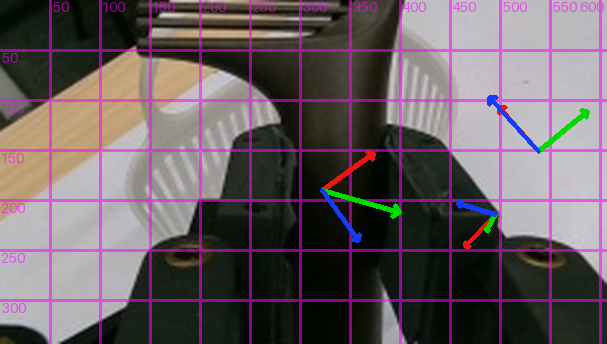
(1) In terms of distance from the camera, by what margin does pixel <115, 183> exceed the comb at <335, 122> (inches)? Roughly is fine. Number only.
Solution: 10
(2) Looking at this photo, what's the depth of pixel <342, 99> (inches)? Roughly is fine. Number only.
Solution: 4
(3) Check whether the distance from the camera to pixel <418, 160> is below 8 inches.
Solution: yes
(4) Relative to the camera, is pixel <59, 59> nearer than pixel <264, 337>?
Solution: no
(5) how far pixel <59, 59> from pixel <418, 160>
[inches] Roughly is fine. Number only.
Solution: 62
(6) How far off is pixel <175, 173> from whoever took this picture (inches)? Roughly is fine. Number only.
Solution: 9
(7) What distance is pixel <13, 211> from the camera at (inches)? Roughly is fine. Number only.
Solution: 13
